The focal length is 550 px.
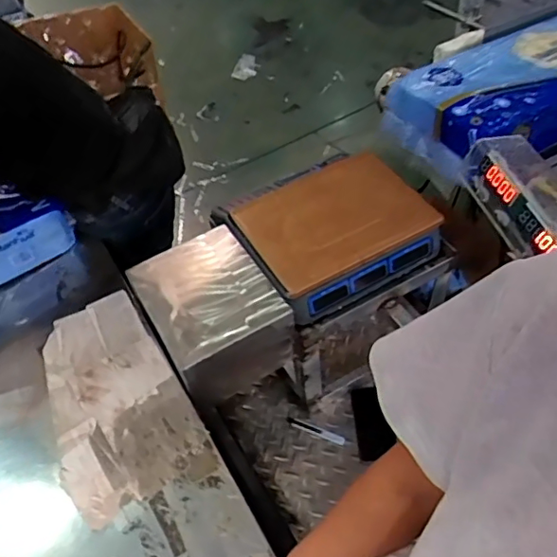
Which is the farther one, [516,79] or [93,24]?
[93,24]

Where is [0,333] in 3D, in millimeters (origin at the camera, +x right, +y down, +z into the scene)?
(-510, 102, 1013)

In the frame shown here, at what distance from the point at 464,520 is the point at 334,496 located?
79.6cm

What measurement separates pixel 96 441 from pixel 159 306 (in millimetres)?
230

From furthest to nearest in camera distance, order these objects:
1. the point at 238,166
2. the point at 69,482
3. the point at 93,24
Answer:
the point at 238,166
the point at 93,24
the point at 69,482

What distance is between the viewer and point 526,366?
270 millimetres

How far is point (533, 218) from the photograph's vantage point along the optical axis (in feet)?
1.848

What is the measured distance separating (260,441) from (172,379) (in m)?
0.324

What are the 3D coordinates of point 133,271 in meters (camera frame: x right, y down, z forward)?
(-0.255, -0.012, 0.969)

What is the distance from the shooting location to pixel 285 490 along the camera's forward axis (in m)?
1.081

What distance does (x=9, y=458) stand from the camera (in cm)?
86.9

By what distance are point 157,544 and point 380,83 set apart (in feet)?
3.322

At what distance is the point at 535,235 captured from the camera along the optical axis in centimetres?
56.2

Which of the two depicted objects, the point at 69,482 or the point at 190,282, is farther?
the point at 190,282

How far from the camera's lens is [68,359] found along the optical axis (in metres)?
0.946

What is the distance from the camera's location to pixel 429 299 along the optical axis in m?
1.389

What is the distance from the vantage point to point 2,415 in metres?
0.899

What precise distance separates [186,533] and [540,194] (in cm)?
61.9

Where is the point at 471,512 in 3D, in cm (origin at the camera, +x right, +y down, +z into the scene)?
(10.9, 13.3, 31.3)

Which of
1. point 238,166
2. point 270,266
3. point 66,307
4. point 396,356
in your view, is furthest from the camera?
point 238,166

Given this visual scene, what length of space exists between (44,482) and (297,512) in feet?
1.548

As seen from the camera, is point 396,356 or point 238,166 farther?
point 238,166

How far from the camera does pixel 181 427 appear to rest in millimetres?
851
